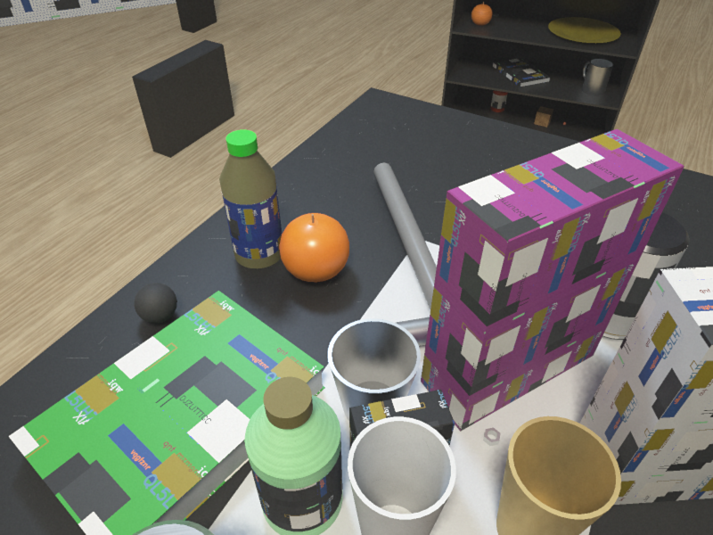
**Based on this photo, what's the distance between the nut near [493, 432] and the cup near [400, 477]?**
4.4 inches

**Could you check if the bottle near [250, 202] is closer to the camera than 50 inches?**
Yes

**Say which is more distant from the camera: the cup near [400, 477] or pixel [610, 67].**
Pixel [610, 67]

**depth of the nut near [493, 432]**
18.8 inches

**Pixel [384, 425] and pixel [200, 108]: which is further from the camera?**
Pixel [200, 108]

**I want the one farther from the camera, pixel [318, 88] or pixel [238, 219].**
Pixel [318, 88]

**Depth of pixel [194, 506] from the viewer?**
17.0 inches

